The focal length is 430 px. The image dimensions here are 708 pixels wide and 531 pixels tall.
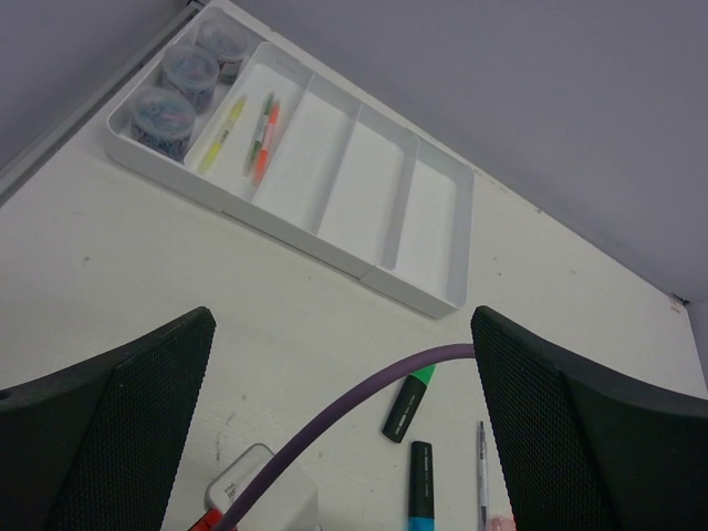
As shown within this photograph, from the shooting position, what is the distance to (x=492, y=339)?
0.127m

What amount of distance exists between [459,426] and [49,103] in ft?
1.864

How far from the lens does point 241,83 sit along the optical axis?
1.824 feet

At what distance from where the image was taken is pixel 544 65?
63.8cm

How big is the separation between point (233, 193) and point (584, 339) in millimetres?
596

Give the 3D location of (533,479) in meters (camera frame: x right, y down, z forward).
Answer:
(0.041, 0.050, 0.102)

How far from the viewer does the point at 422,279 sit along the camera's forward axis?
0.580 metres

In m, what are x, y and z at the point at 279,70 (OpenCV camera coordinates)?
(-0.117, -0.284, 0.614)

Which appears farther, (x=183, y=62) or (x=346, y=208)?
(x=346, y=208)

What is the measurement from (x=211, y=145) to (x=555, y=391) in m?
0.491

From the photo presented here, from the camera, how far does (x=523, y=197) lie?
0.832 meters

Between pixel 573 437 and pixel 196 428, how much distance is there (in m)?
0.361

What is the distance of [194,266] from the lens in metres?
0.438

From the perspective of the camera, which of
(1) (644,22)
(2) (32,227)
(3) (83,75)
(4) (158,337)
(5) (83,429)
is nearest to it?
(5) (83,429)

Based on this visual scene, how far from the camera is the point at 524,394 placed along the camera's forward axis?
0.106 meters

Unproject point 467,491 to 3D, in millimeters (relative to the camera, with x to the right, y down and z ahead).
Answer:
(119, 249, 478)

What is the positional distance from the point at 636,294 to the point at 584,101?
1.370 feet

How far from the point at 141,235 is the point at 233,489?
29.1 centimetres

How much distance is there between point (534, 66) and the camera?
2.110 feet

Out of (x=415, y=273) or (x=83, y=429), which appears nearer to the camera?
(x=83, y=429)

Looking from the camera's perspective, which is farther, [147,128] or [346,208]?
[346,208]

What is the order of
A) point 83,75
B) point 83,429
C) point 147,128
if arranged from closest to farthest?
point 83,429 → point 147,128 → point 83,75

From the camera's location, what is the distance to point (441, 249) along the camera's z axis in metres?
0.626
